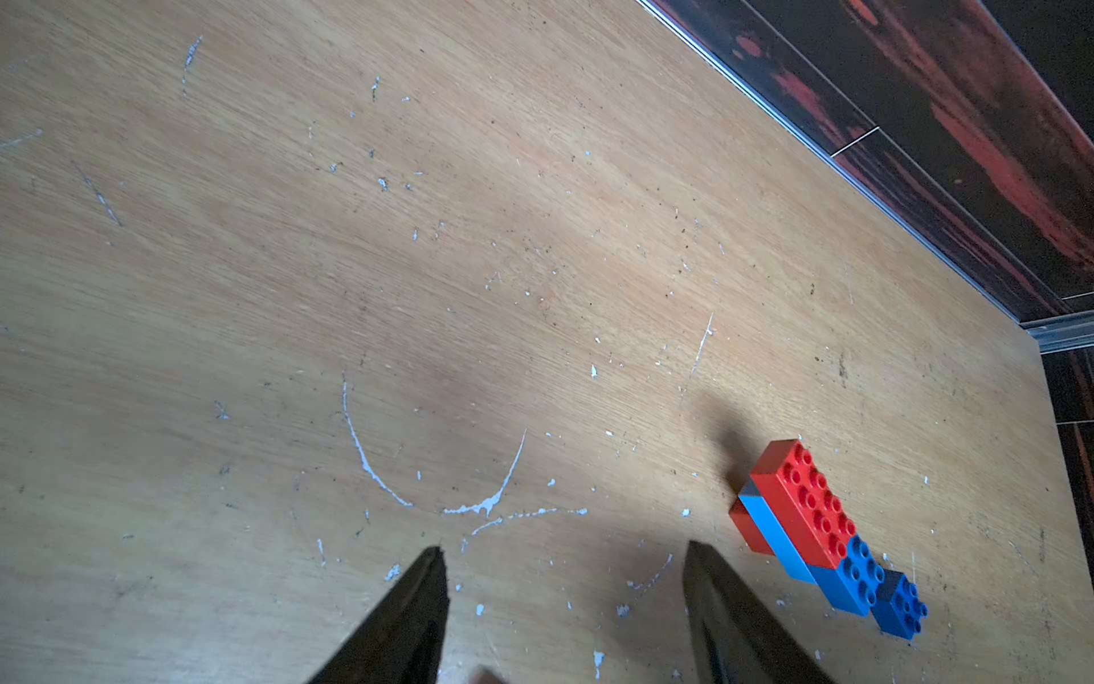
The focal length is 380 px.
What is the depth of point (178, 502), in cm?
15.6
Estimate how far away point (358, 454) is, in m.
0.187
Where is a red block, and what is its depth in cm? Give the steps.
Pixel: (799, 497)
Opposite edges: (778, 520), (828, 489)
Size in the image = sqrt((828 - 778)**2 + (520 - 489)**2) = 59 px
Physical size ~ 3.5 cm
Distance = focal length * physical size / size in the image = 380 * 3.5 / 59 = 22.5 cm
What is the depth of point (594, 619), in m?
0.215
